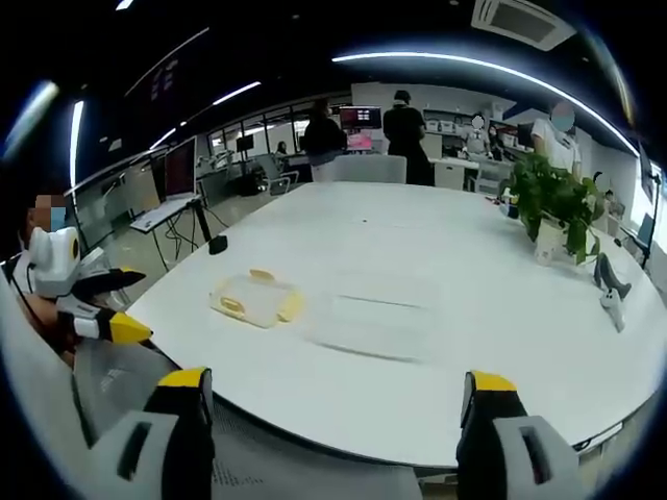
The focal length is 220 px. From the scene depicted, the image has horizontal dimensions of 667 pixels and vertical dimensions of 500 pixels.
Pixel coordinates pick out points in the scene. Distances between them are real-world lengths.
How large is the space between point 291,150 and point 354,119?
2.69 meters

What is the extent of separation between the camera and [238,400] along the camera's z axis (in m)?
0.22

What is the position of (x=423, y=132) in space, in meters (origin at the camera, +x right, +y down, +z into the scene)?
(0.988, -1.485, 1.999)

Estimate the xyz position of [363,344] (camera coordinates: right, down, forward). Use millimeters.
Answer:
(39, 112, 296)

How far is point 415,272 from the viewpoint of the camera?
1.406 ft

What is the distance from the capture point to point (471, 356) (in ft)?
0.81

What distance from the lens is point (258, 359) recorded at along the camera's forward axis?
0.28m

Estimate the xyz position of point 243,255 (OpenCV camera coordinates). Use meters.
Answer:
(-0.247, -0.025, 0.555)

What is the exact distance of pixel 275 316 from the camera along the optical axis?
35.5 cm

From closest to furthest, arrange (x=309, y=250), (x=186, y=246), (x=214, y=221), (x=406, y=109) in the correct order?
1. (x=309, y=250)
2. (x=406, y=109)
3. (x=186, y=246)
4. (x=214, y=221)

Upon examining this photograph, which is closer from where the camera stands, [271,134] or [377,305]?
[377,305]

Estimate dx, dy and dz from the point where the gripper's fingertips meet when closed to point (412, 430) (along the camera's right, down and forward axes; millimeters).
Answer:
(73, 127, 53)

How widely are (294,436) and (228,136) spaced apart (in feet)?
20.83

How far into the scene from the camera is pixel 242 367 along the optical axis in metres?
0.27

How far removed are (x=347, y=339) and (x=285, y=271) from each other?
0.23 metres

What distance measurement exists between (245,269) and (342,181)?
3.107ft

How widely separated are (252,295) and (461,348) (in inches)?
14.83

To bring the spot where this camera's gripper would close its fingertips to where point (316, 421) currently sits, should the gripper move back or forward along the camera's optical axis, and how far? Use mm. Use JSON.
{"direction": "forward", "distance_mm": 76}

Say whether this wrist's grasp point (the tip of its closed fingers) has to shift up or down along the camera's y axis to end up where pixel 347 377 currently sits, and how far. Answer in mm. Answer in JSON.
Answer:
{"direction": "down", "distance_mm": 87}

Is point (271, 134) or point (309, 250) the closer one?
point (309, 250)

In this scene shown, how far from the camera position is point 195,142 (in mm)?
594

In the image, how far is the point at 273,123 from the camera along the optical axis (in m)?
4.44

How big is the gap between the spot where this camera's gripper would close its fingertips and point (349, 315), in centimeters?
22.2

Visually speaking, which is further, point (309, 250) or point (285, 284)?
point (309, 250)

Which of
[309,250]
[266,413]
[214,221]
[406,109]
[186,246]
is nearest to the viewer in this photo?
[266,413]

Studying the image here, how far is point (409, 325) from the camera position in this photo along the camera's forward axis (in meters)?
0.32

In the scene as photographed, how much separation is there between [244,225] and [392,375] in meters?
0.72
